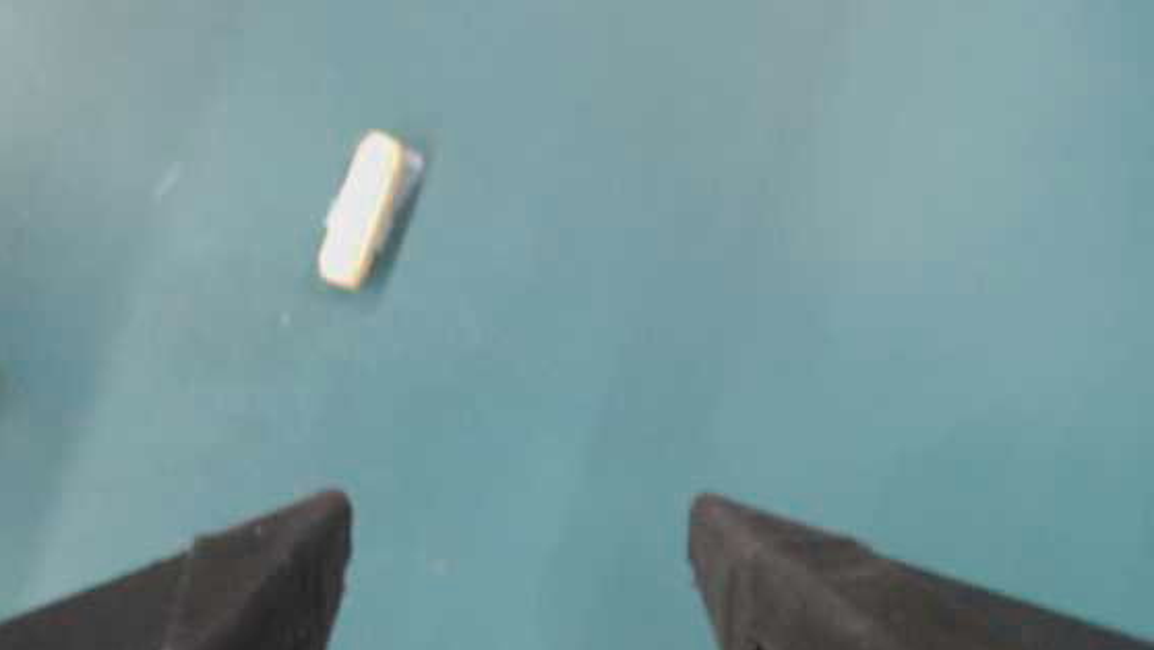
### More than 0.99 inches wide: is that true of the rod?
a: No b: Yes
a

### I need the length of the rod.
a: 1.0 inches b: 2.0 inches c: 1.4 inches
a

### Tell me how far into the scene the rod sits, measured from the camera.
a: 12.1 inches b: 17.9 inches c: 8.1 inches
c

